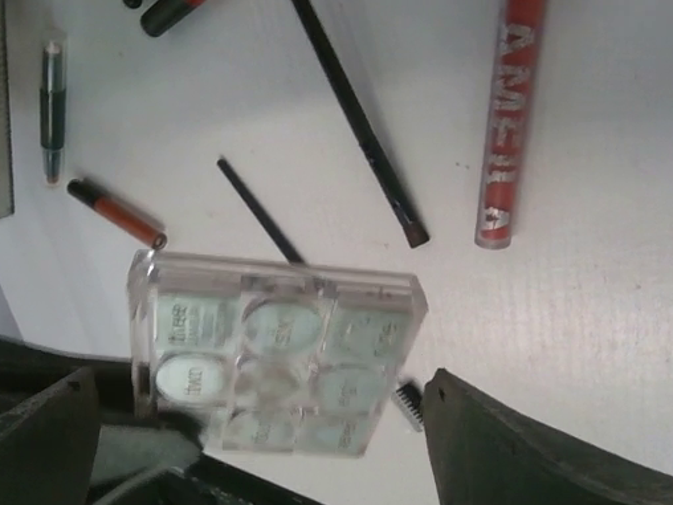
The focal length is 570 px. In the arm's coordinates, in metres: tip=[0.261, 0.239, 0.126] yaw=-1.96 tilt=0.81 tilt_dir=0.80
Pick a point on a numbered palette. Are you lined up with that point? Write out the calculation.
Numbered palette: at (273, 342)
Going straight down, the gripper lands at: (265, 376)
Gap right in the image ≈ 0.000 m
Gap up in the image ≈ 0.010 m
Image right, in the arm's axes = (cos(yaw), sin(yaw)) = (cos(-1.96), sin(-1.96)) = (-0.379, -0.925)
Image up, in the arm's axes = (-sin(yaw), cos(yaw)) = (0.925, -0.379)
Move = gap right × image right + gap up × image up = 0.000 × (-0.379, -0.925) + 0.010 × (0.925, -0.379) = (0.009, -0.004) m
New position = tip + move = (0.261, 0.239) + (0.009, -0.004) = (0.270, 0.235) m
Length of the move = √(0.009² + (-0.004)²) = 0.010 m
Lined up (within 0.02 m)? 0.010 < 0.02, so yes
